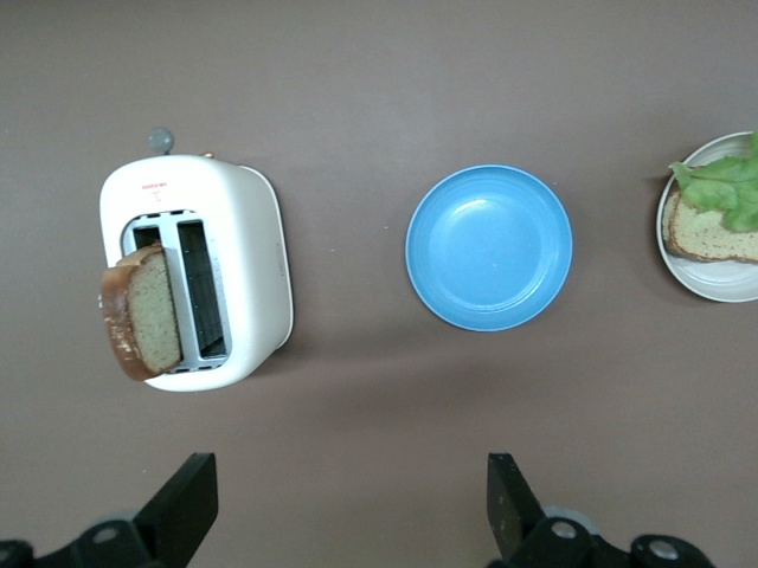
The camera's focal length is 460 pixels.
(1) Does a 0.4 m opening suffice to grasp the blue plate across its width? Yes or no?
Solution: yes
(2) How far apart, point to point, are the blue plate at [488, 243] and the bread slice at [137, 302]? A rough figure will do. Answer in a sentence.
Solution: The direct distance between the blue plate at [488, 243] and the bread slice at [137, 302] works out to 0.39 m.
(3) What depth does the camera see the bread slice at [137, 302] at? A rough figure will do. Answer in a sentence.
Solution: The picture puts the bread slice at [137, 302] at a depth of 0.37 m.
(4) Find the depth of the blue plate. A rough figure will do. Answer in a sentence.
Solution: The blue plate is at a depth of 0.56 m.
